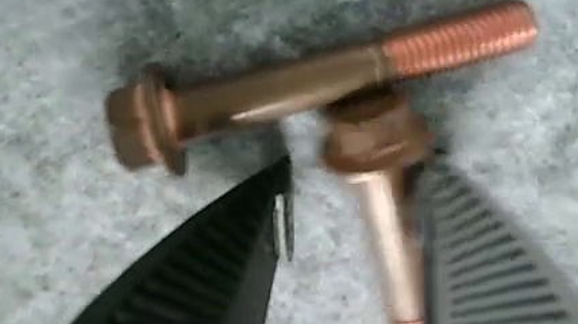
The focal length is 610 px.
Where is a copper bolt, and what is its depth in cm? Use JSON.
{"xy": [151, 116], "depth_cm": 9.6}
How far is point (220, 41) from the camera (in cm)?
10.6
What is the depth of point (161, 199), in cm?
11.6
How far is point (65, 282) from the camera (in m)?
0.120
